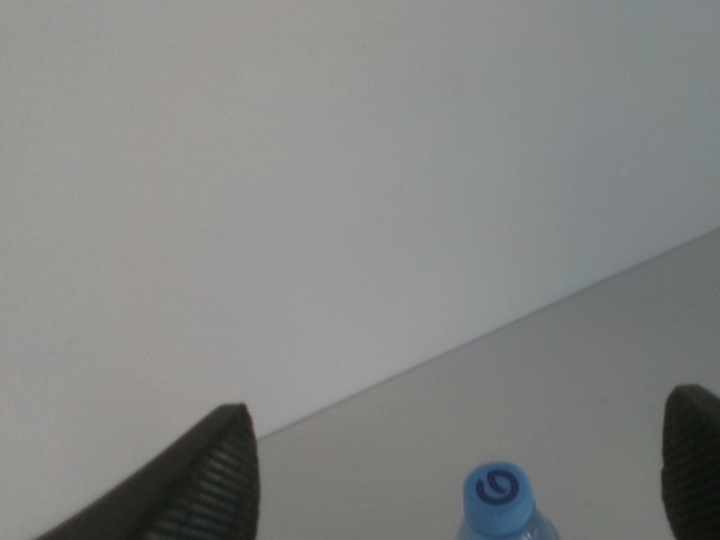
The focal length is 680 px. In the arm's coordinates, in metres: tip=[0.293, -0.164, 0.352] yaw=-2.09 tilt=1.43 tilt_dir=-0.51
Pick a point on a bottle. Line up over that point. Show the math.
Bottle: pixel (504, 518)
Spot straight below the gripper: below the picture
Offset right in the picture ≈ 0.009 m
Offset up in the picture ≈ 0.121 m
Picture right, in the arm's axes = (cos(yaw), sin(yaw)) = (cos(-2.09), sin(-2.09)) = (-0.496, -0.868)
Picture up, in the arm's axes = (-sin(yaw), cos(yaw)) = (0.868, -0.496)
Move = offset right × picture right + offset up × picture up = 0.009 × (-0.496, -0.868) + 0.121 × (0.868, -0.496) = (0.101, -0.068) m
Goal = tip + move = (0.293, -0.164) + (0.101, -0.068) = (0.394, -0.232) m
Distance to move = √(0.101² + (-0.068)²) = 0.122 m
Lined up before moving (within 0.02 m)? 0.122 ≥ 0.02, so no
